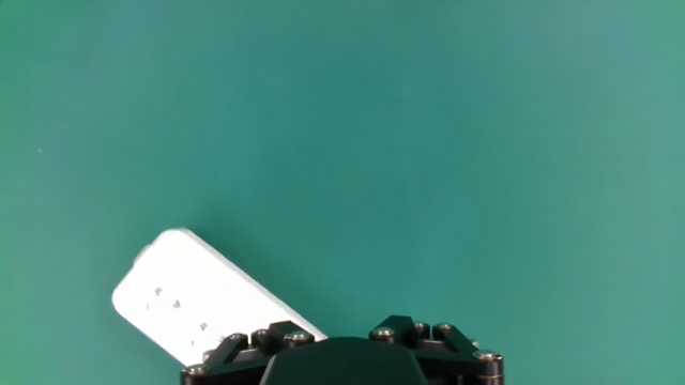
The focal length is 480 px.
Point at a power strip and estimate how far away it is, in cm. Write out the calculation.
Location: (186, 297)
Opposite edges: (181, 362), (247, 276)
Size in pixels = sqrt((247 - 181)^2 + (362 - 276)^2) = 108 px
Real size ≈ 7.8 cm
Depth = focal length * real size / size in pixels = 480 * 7.8 / 108 = 34.7 cm
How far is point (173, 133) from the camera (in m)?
0.38
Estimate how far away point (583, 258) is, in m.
0.38
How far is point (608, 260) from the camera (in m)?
0.38
